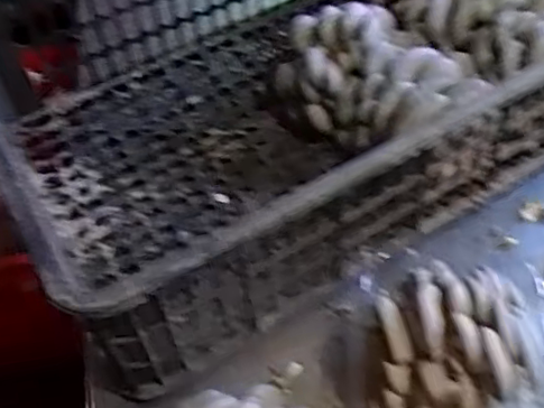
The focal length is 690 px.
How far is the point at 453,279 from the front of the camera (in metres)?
0.50

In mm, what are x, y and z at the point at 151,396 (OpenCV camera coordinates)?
(-95, 153, 568)

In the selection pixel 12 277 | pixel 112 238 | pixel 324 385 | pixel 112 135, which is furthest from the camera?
pixel 12 277

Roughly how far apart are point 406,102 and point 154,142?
0.29m

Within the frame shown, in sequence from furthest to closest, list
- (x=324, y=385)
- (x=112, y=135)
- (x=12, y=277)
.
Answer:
(x=12, y=277) → (x=112, y=135) → (x=324, y=385)

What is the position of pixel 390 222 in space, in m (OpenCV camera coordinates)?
(0.104, 0.016, 0.596)

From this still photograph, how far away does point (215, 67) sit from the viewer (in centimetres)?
81.1

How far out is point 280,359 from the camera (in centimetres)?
58.2

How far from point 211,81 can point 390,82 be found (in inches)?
9.43

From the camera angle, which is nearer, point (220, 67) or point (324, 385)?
point (324, 385)

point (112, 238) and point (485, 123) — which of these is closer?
point (485, 123)

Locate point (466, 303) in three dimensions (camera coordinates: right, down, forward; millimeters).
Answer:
(139, 70, 488)

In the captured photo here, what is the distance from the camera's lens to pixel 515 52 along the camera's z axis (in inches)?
25.01

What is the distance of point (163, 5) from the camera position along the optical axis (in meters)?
0.78

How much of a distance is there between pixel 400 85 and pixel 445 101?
6.5 centimetres

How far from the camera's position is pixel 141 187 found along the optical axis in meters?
0.71

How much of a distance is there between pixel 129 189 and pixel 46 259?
0.797 ft

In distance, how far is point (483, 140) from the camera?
1.975ft

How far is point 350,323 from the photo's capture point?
23.66 inches

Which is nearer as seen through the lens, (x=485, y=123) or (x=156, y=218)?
(x=485, y=123)

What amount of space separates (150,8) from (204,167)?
0.662ft

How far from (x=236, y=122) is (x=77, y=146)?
6.77 inches

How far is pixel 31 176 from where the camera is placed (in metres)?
0.73
